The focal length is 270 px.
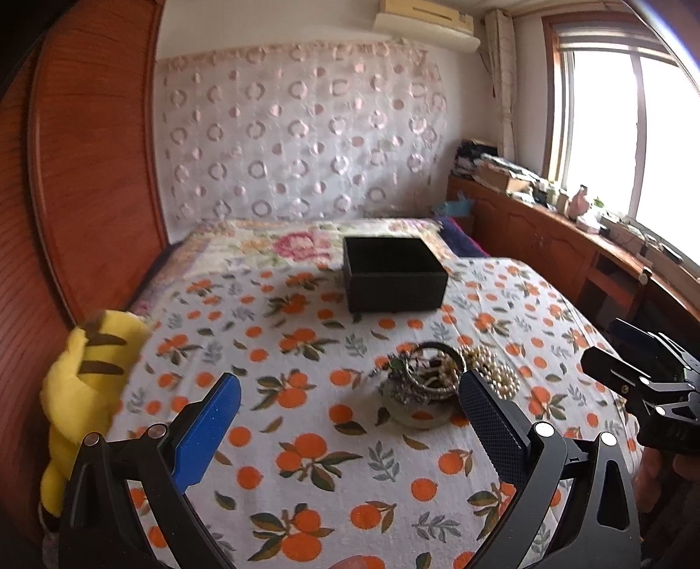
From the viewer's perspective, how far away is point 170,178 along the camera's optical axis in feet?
5.44

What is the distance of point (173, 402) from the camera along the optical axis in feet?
0.70

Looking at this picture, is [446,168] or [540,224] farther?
[446,168]

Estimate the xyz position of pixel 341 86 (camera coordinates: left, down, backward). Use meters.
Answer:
(0.064, -1.578, -1.559)

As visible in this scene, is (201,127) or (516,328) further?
(201,127)

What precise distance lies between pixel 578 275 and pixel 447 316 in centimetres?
124.7

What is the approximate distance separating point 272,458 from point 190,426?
0.15 meters

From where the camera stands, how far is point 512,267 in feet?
1.57

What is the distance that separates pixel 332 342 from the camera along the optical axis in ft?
0.99

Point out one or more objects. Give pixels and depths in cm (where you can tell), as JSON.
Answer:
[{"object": "floral bedspread", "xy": [271, 245], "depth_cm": 117.5}, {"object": "orange-print cloth", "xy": [306, 460], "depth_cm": 18.5}, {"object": "wooden cabinet", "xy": [569, 245], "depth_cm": 104.5}, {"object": "wooden wardrobe", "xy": [88, 153]}, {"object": "small grey dish", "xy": [411, 412], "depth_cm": 22.6}, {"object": "open black box", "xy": [394, 280], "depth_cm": 31.9}]

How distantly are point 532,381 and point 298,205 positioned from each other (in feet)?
6.81

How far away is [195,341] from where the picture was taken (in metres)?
0.29

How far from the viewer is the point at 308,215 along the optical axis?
2103 mm

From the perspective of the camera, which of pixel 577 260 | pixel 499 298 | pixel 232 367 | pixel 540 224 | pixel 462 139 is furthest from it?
pixel 462 139

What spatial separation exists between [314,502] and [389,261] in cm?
35.7

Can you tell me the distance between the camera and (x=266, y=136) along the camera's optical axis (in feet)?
5.52

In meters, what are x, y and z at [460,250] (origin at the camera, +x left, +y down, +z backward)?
(-0.536, -0.230, -1.218)

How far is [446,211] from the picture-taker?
5.898ft
